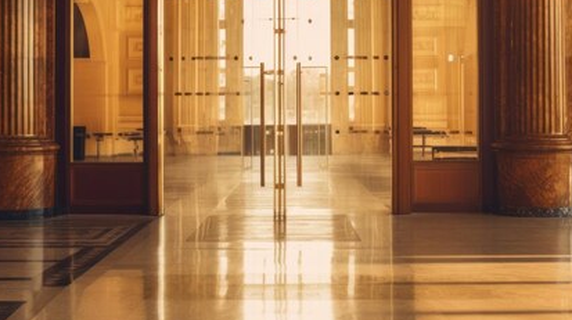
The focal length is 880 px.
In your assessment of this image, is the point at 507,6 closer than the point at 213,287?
No

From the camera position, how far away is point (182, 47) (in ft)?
38.1

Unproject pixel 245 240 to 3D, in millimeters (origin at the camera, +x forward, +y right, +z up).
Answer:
(7898, -360, -720)

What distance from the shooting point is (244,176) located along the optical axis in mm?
14182

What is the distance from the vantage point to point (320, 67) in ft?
39.1

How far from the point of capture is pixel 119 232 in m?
8.51

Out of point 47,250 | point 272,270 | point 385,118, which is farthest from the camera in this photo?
point 385,118

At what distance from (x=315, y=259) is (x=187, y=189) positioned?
6.33m

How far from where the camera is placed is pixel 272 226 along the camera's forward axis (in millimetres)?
8909

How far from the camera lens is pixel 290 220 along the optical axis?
939 cm

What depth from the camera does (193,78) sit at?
11680 millimetres

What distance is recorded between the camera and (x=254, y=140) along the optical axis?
1336 centimetres

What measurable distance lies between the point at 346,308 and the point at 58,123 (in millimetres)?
6022

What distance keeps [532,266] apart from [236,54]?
6.28m

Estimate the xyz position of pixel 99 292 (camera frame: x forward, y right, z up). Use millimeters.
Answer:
(5438, -1154, -820)

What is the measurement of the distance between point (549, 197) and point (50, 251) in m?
5.38

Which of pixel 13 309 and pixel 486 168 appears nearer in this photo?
pixel 13 309

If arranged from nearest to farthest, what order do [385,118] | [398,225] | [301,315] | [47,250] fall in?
[301,315] < [47,250] < [398,225] < [385,118]

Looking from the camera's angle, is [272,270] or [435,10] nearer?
[272,270]

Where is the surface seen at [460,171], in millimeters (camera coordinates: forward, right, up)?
(10172, 2020, -128)

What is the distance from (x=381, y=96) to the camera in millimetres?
11297

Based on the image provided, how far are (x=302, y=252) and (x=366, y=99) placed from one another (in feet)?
15.5

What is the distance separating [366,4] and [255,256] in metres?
5.21
